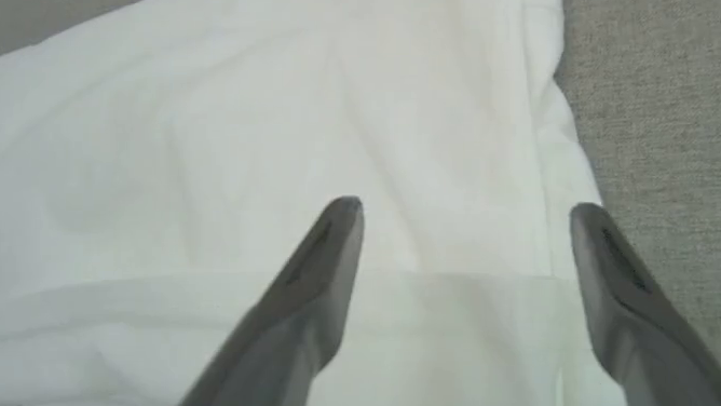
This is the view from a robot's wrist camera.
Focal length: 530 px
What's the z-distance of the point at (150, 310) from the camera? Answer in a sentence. It's 21.2 cm away.
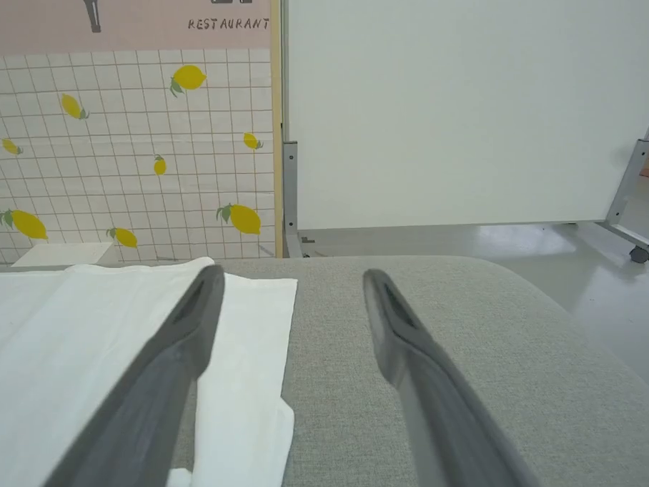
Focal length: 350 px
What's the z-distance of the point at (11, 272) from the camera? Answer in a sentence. It's 40.5 cm away.
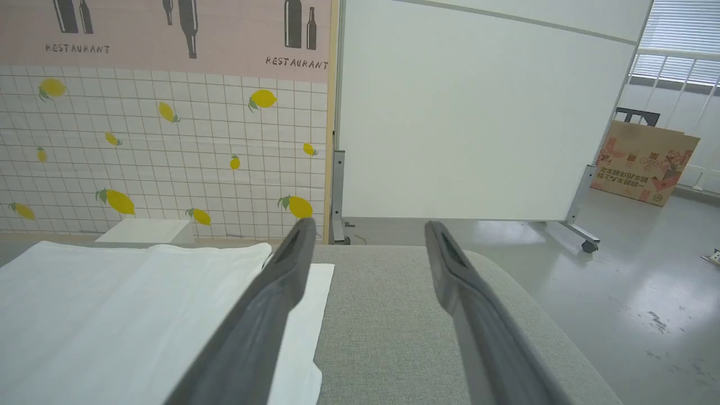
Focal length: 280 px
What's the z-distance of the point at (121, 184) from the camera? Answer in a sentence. It's 87.9 cm away.
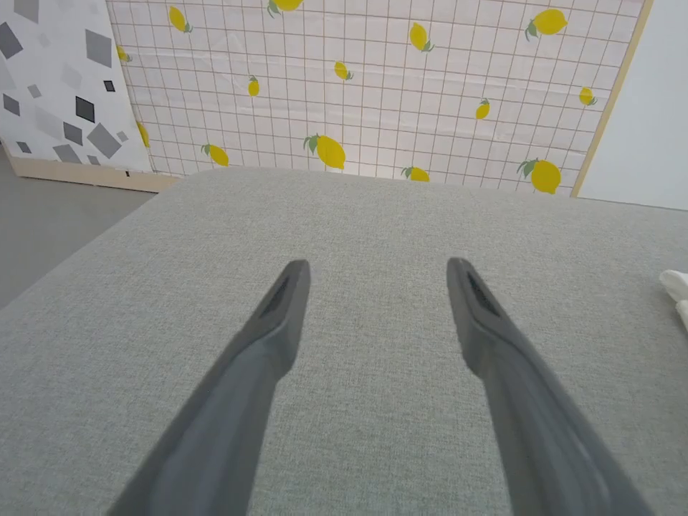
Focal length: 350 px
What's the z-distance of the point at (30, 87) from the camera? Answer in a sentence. It's 104.2 cm away.
